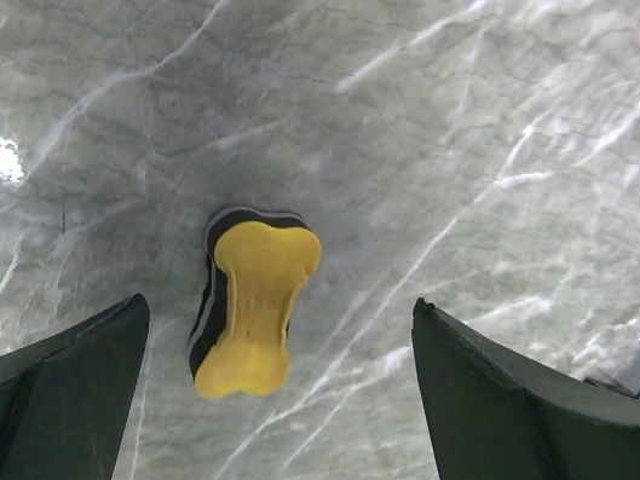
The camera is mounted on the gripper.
Q: Identify the one closer to the camera: the point at (528, 107) or the small yellow eraser near (252, 312).
A: The small yellow eraser near (252, 312).
Q: How far away does the point at (272, 87) sit from the point where this was shot (centimetres)?
A: 15.1 cm.
Q: From this vantage point, how far off is the point at (537, 148) (centimetres)?
A: 20.0 cm.
Q: Of the point at (120, 7) and the point at (523, 53), which lies nearer to the camera?
A: The point at (120, 7).
